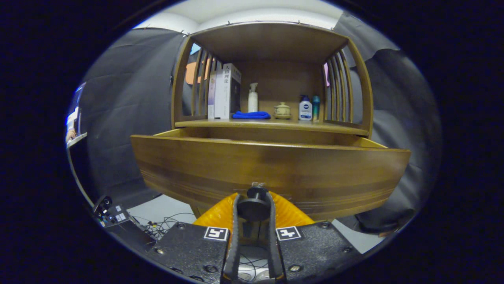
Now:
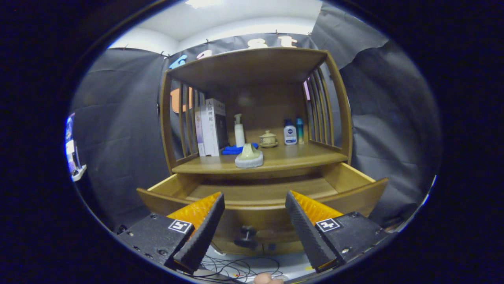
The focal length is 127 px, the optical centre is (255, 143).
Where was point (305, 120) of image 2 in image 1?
[322, 100]
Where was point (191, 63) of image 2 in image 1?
[214, 29]
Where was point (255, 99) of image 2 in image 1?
[273, 73]
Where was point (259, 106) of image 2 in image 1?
[277, 79]
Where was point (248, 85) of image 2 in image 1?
[268, 59]
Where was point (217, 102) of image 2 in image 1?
[235, 69]
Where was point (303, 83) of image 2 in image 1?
[323, 65]
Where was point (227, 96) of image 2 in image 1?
[246, 66]
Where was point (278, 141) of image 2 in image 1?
[292, 115]
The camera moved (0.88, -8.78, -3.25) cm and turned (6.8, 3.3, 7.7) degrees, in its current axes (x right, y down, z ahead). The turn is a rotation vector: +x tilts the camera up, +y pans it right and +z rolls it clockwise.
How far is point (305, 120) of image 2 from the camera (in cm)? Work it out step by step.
In image 1: (322, 100)
Lens distortion: too large to triangulate
Estimated depth ≈ 60.6 cm
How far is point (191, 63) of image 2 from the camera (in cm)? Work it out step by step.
In image 1: (214, 29)
Lens distortion: too large to triangulate
Estimated depth ≈ 30.2 cm
